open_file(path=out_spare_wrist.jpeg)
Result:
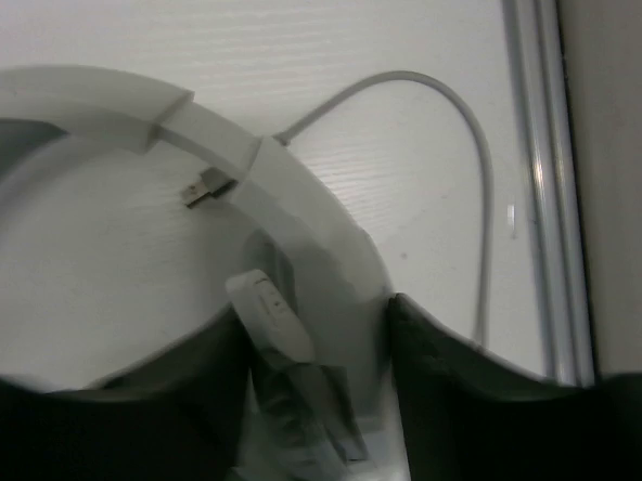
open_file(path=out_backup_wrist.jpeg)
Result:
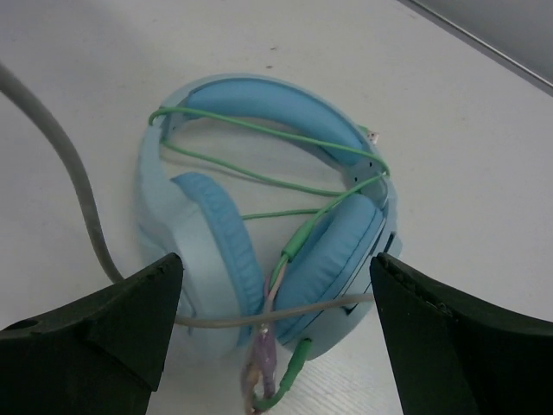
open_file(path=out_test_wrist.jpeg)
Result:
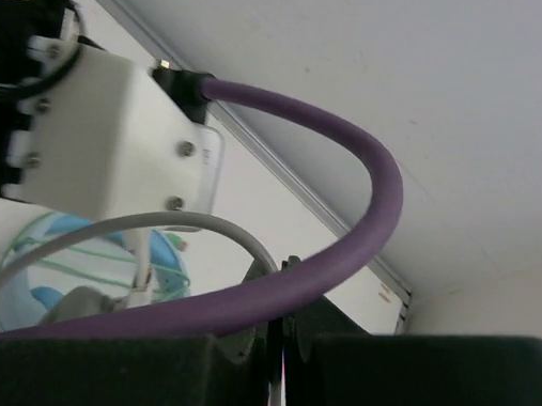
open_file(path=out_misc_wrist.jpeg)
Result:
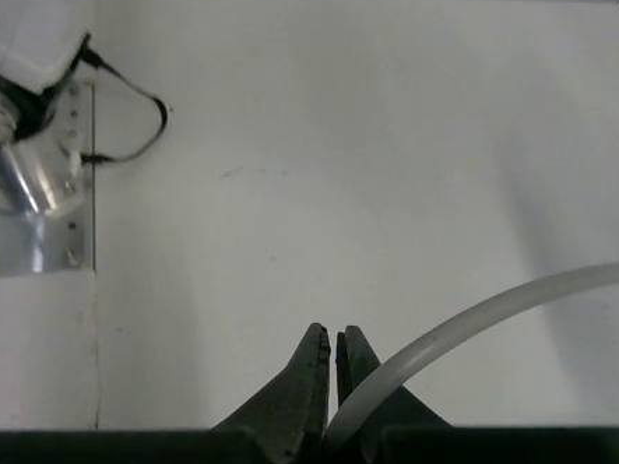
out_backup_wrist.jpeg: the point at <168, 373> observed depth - 9.3 inches
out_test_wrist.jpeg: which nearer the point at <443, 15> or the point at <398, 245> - the point at <443, 15>
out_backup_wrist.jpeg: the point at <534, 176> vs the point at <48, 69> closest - the point at <48, 69>
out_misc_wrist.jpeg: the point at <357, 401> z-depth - 3.5 inches
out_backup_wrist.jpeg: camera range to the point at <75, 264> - 9.9 inches
